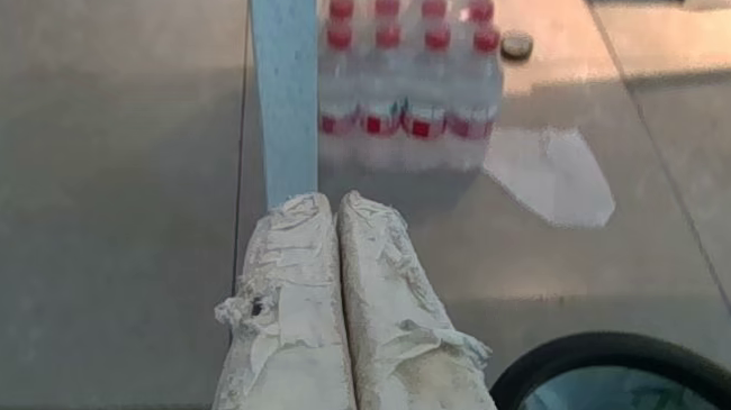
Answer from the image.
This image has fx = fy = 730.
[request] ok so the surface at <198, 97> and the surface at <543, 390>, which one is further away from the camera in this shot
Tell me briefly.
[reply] the surface at <198, 97>
